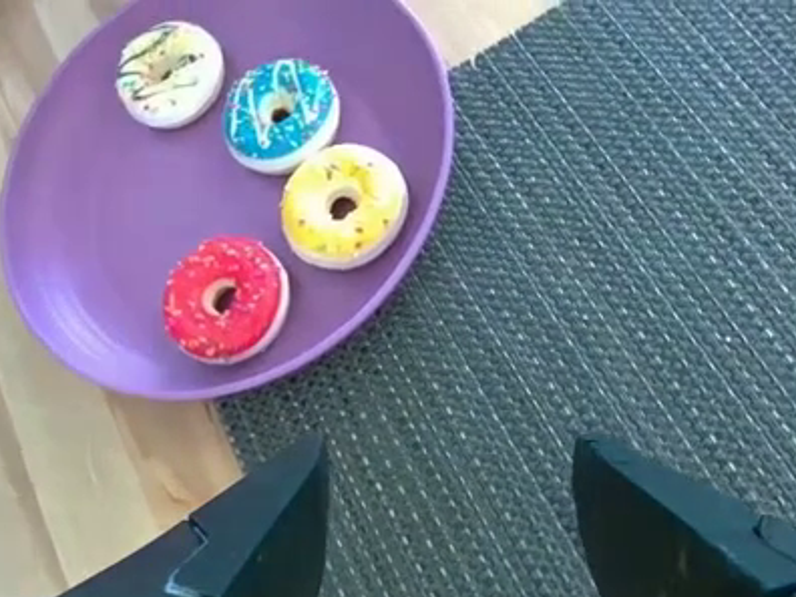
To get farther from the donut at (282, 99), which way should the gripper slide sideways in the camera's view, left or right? Right.
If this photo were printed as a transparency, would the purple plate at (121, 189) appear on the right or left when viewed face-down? Right.
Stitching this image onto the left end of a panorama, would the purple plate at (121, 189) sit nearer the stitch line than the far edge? No.
